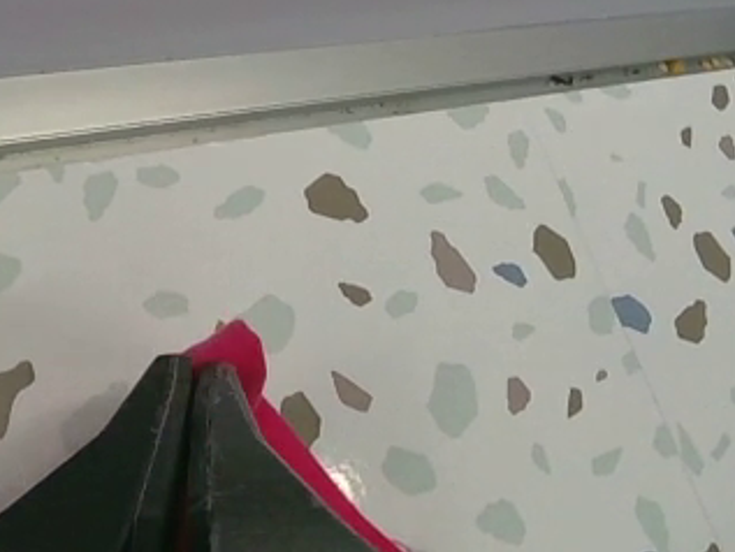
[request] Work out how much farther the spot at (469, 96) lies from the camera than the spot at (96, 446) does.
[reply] 0.212 m
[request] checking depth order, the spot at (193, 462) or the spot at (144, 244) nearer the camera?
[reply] the spot at (193, 462)
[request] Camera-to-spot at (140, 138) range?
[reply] 0.251 m
